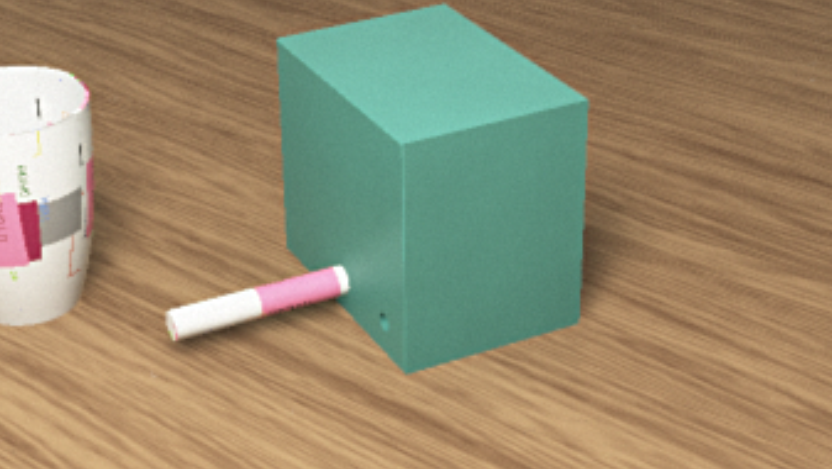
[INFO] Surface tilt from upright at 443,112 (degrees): 90 deg
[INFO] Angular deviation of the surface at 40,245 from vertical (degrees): 7 deg
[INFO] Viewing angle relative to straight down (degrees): 61 deg
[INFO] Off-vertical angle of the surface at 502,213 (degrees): 0 deg
